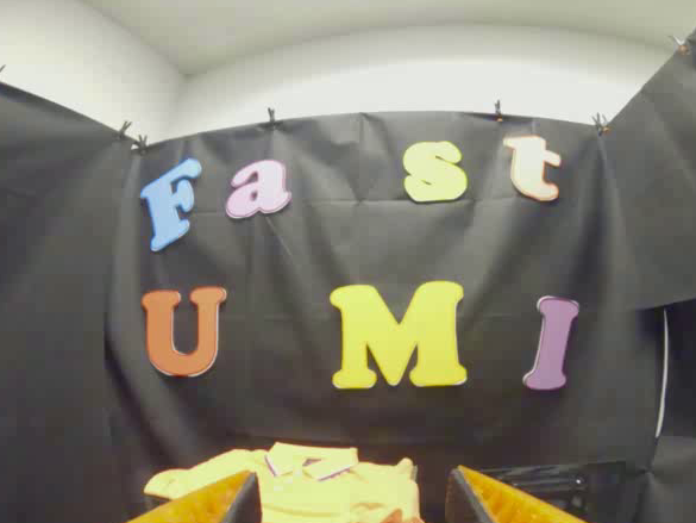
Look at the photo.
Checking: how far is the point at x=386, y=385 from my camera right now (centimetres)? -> 107.8cm from the camera.
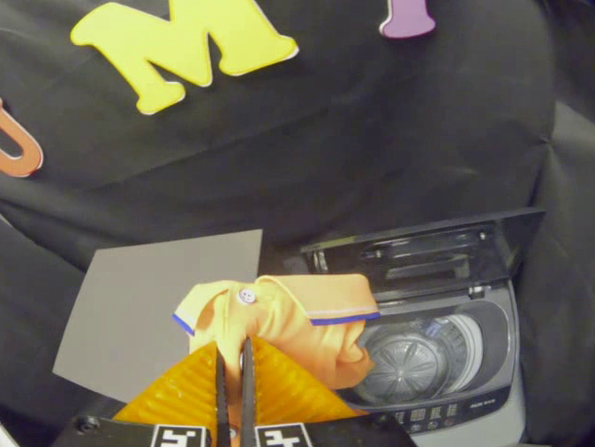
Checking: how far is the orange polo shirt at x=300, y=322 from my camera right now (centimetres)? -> 14.6cm from the camera.
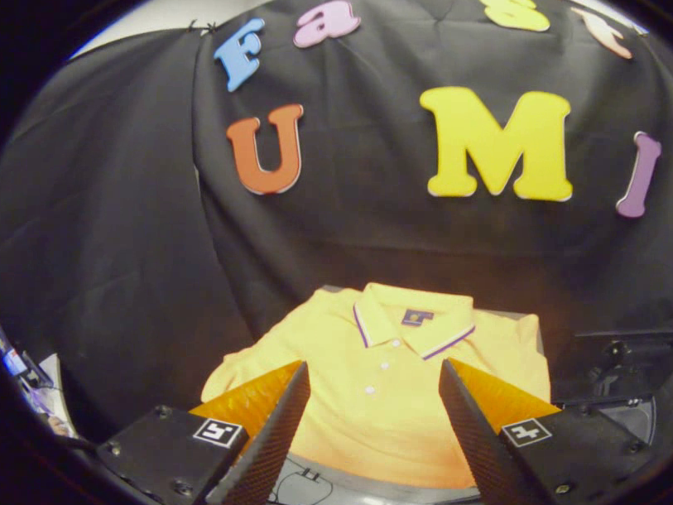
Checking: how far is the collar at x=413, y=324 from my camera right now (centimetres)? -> 38.6cm from the camera.
